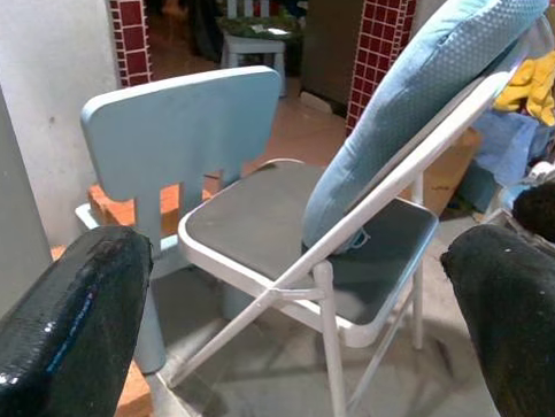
<question>Please compute the straight-line distance between pixel 141,99 and the folding chair at 303,238.</question>
<answer>Approximately 0.328 m.</answer>
<question>Please compute the straight-line distance between pixel 518,345 and pixel 308,317.</question>
<answer>Approximately 0.619 m.</answer>
<question>Please compute the straight-line distance between pixel 120,244 and pixel 266,295.</question>
<answer>Approximately 0.606 m.</answer>
<question>Please compute the straight-line distance between pixel 499,63 and pixel 156,113.</question>
<answer>Approximately 0.482 m.</answer>
<question>From the camera's viewpoint, is pixel 518,345 closer in than the folding chair at 303,238?</question>
<answer>yes</answer>
